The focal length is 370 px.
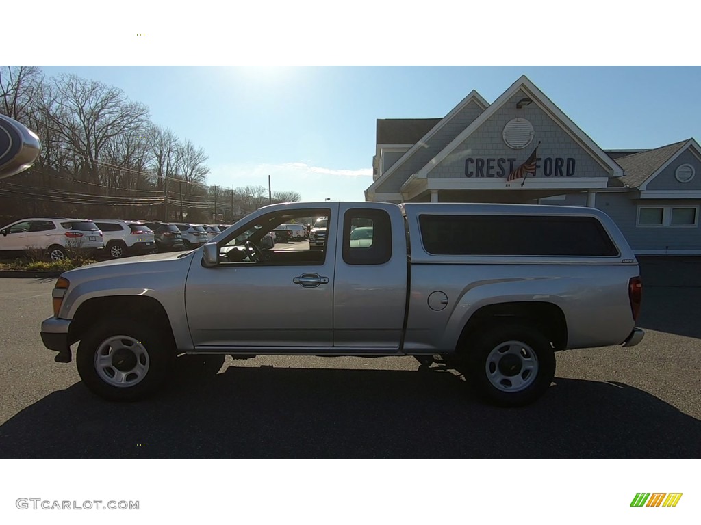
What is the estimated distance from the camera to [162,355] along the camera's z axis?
350cm

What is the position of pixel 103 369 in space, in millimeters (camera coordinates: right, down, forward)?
(-2326, 1007, 3508)

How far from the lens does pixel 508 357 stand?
353cm

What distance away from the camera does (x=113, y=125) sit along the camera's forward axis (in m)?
52.8

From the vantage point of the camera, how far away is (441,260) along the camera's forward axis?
11.3 ft

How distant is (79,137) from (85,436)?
61.3 metres

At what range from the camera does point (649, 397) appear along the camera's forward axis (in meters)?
3.71

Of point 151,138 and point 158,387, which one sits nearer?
point 158,387

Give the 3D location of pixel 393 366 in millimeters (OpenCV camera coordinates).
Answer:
(532, 1277, 4566)

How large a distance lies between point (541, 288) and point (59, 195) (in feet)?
156

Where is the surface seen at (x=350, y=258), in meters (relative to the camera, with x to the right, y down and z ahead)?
(0.00, -0.04, 3.48)

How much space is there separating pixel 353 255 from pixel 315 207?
0.66m

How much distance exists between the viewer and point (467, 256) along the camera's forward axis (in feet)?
11.4

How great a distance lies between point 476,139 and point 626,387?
11358mm

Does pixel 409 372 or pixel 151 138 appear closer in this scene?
pixel 409 372

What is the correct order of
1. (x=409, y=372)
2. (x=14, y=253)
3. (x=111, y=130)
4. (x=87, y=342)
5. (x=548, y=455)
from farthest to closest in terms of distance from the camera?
1. (x=111, y=130)
2. (x=14, y=253)
3. (x=409, y=372)
4. (x=87, y=342)
5. (x=548, y=455)

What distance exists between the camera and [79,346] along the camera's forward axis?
3494 mm

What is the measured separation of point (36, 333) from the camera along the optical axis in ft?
18.4

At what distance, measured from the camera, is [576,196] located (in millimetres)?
18109

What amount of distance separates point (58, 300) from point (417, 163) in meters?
16.1

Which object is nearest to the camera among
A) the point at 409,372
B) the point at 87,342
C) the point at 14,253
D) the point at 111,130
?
the point at 87,342

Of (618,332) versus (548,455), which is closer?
(548,455)

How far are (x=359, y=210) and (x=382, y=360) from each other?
2.12 meters
